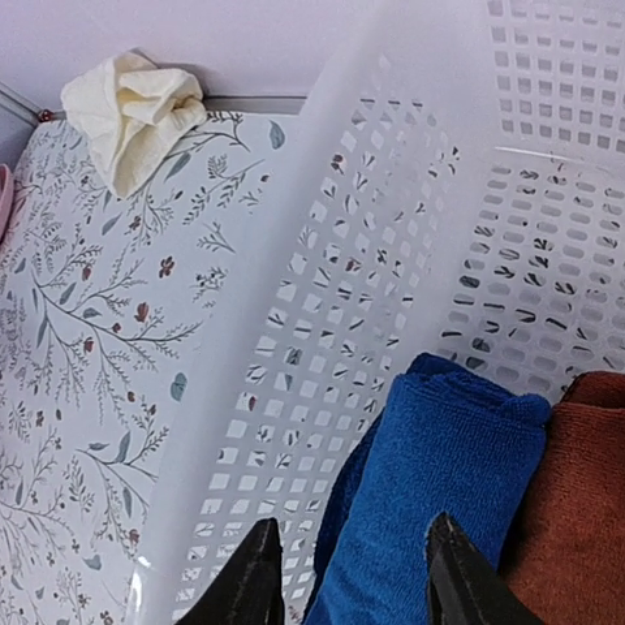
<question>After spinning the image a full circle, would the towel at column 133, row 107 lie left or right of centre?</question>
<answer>left</answer>
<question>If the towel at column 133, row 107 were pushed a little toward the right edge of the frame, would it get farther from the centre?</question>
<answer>no</answer>
